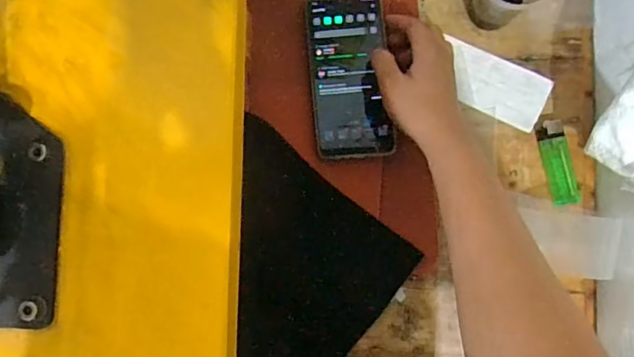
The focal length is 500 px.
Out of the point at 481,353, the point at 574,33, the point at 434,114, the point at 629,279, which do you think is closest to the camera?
the point at 481,353

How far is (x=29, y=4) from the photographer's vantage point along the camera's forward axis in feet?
1.20

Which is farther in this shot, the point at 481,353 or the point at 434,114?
the point at 434,114

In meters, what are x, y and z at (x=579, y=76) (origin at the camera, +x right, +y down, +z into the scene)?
(0.258, -0.100, 0.508)

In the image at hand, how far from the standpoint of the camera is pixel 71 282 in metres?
0.35

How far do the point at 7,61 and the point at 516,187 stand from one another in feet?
1.51

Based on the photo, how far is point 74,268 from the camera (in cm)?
35.2

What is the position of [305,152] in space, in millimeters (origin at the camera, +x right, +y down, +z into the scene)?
(-11, -25, 483)

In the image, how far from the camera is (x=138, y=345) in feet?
1.13

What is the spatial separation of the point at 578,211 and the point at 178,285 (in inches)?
14.89

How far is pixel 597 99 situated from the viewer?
1.639 ft

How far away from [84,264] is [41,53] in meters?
0.16

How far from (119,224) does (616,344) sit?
444mm

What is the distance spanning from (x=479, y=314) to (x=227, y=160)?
20.5cm

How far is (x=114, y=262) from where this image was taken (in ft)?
1.16

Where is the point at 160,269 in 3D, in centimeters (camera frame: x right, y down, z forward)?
(-11.2, 6.5, 35.1)

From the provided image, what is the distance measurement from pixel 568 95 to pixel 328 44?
240mm

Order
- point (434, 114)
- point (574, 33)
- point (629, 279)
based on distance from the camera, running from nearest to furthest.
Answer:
1. point (434, 114)
2. point (629, 279)
3. point (574, 33)

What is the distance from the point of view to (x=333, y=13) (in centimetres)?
49.0

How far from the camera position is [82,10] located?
36.8 centimetres

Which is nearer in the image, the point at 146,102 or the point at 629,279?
the point at 146,102

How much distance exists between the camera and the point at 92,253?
35.3cm

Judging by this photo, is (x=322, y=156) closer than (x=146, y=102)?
No
